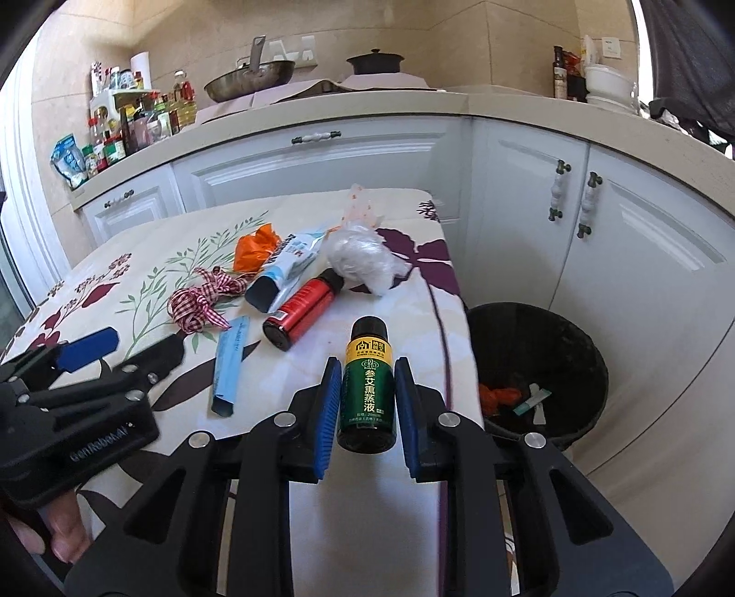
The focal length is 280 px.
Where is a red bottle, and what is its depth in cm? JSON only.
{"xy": [284, 326], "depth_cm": 16.2}
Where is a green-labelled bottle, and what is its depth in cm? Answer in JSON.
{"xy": [366, 430], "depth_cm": 9.7}
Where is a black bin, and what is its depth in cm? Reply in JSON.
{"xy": [522, 345], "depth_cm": 46.2}
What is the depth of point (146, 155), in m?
0.492
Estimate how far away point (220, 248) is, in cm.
31.0
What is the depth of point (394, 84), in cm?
64.0
